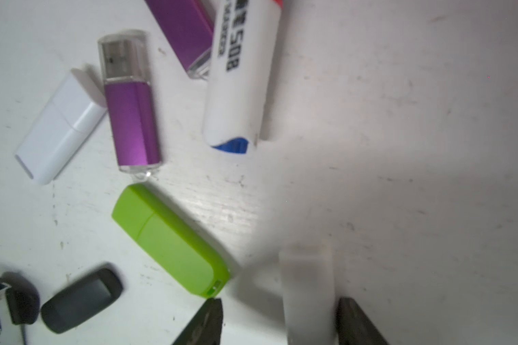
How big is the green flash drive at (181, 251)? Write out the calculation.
Real size ≈ 5.7 cm
Edges: (121, 195), (220, 288)
Size in pixels = √((220 - 121)² + (288 - 195)²) = 136 px
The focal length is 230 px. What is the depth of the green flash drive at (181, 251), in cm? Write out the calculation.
Distance = focal length × real size / size in pixels = 230 × 5.7 / 136 = 9.6 cm
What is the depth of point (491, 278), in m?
0.081
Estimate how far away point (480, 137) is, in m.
0.073
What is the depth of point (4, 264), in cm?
13.9
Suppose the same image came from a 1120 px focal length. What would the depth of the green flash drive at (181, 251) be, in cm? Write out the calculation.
Distance = focal length × real size / size in pixels = 1120 × 5.7 / 136 = 46.9 cm
